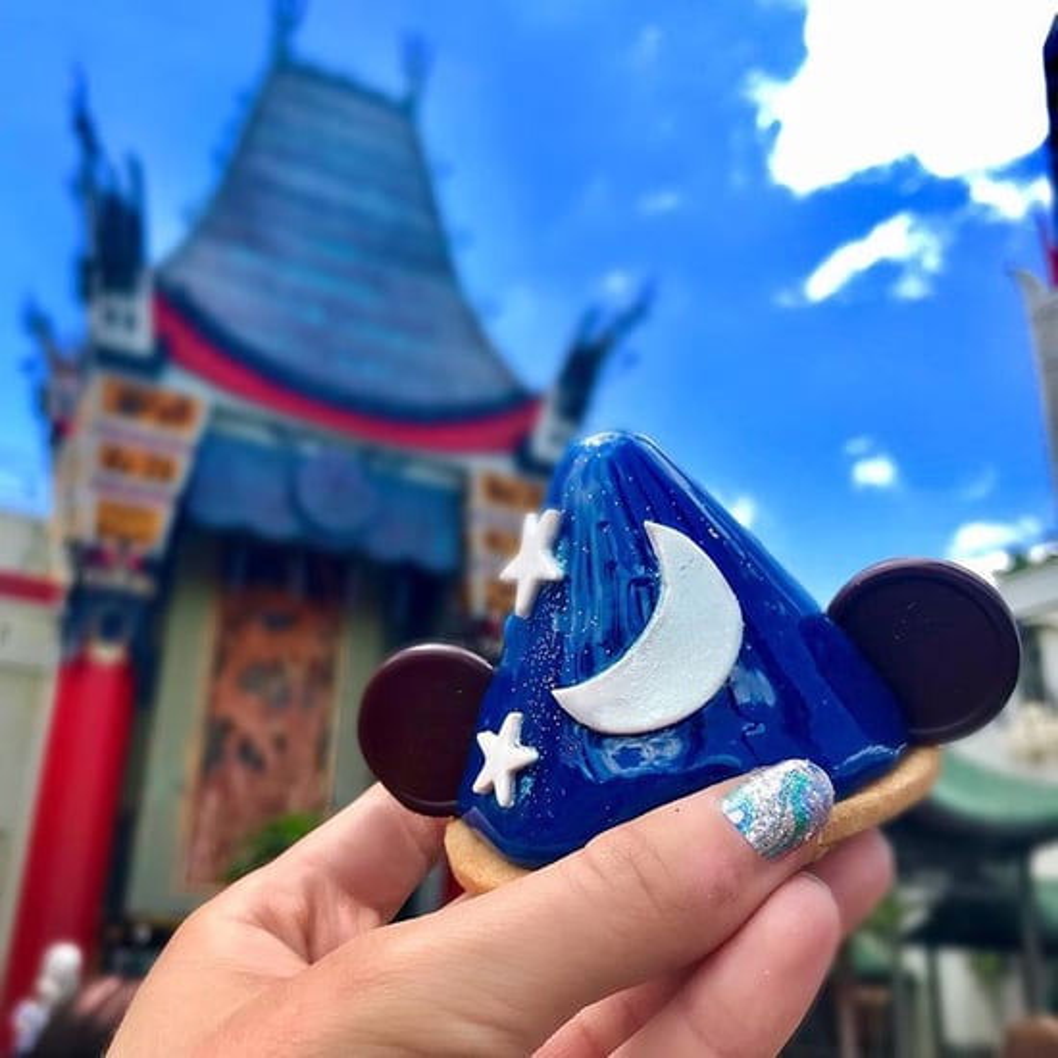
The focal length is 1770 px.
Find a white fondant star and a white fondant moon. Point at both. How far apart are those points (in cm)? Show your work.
White fondant star: pixel (533, 560), depth ≈ 24.3 cm
White fondant moon: pixel (666, 649), depth ≈ 22.8 cm
Offset in the image plane ≈ 2.0 cm
Depth offset = 24.3 - 22.8 = 1.5 cm
Distance = sqrt(offset in the image plane^2 + depth offset^2) = sqrt(2.0^2 + 1.5^2) = 2.5 cm
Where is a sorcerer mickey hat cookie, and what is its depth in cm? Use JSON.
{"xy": [678, 676], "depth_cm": 22.6}
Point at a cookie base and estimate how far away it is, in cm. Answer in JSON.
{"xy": [837, 828], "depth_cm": 22.5}
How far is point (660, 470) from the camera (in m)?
0.240
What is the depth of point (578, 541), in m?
0.239
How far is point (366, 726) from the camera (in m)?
0.255
